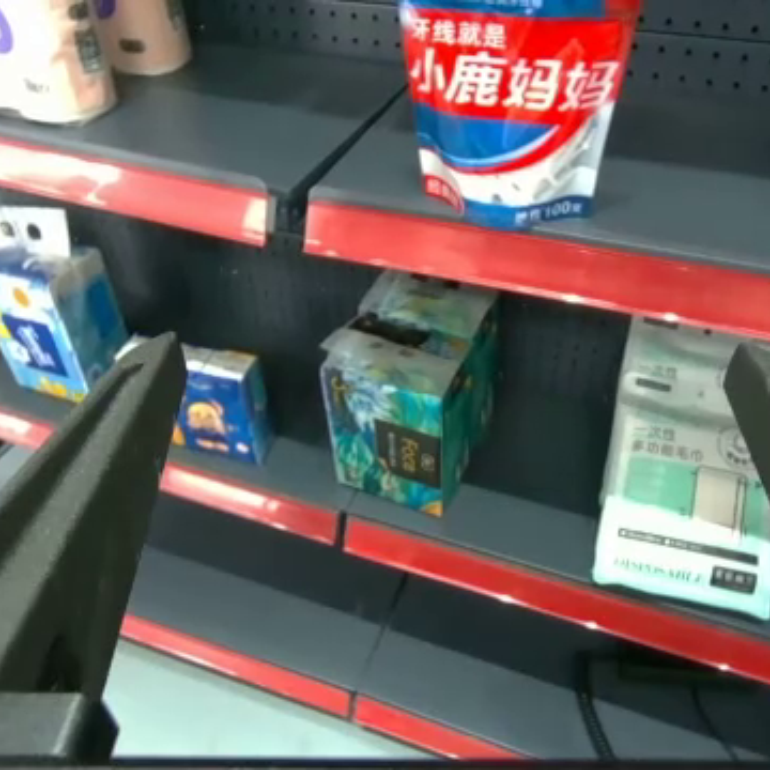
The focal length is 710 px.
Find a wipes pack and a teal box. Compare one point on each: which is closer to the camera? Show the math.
Wipes pack: at (516, 63), depth ~ 42.9 cm
Teal box: at (45, 296), depth ~ 76.2 cm
Comparison: 42.9 < 76.2
Closer: wipes pack
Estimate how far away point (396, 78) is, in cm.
68.7
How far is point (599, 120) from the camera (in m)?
0.44
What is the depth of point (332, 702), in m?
0.97
